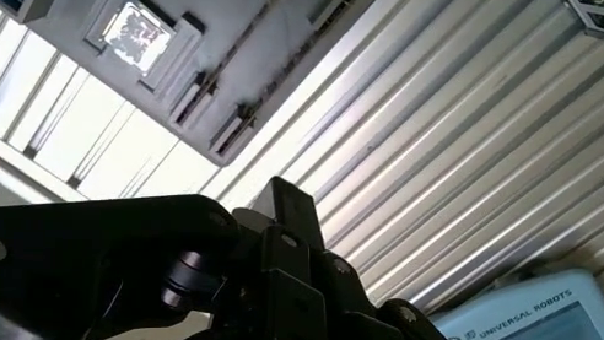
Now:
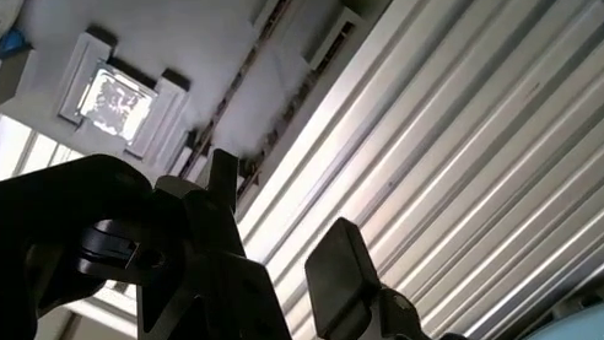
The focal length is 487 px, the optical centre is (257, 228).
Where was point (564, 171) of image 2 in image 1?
[519, 157]
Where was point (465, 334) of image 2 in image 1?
[416, 296]
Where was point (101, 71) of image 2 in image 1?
[128, 4]
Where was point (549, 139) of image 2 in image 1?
[510, 126]
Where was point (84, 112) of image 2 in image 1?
[107, 39]
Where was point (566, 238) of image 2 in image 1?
[514, 219]
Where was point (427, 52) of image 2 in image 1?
[416, 32]
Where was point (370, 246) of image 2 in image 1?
[343, 201]
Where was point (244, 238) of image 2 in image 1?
[233, 179]
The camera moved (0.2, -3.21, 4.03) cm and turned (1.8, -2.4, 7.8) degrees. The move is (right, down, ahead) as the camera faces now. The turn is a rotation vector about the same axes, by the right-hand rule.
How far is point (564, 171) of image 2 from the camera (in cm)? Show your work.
Match in image 1: (519, 157)
Lens distortion: small
Without the rotation = (519, 157) rotated by (-1.8, 2.4, -7.8) degrees = (533, 134)
Parallax in y = 134 - 171 = -37 px
Pixels from centre = 134 - 228 = -94 px
Depth = (focal length × move down - pixels from centre × move ahead) / parallax = (487 × (-3.21) - (-94) × 4.03) / (-37) = (-1563.27 - (-378.82)) / (-37) = -1184.45 / (-37) = 32.0 cm
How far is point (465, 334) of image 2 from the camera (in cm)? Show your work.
Match in image 1: (416, 296)
Lens distortion: small
Without the rotation = (416, 296) rotated by (-1.8, 2.4, -7.8) degrees = (449, 289)
Parallax in y = 289 - 334 = -45 px
Pixels from centre = 289 - 228 = 61 px
Depth = (focal length × move down - pixels from centre × move ahead) / parallax = (487 × (-3.21) - 61 × 4.03) / (-45) = (-1563.27 - 245.83) / (-45) = -1809.1 / (-45) = 40.2 cm
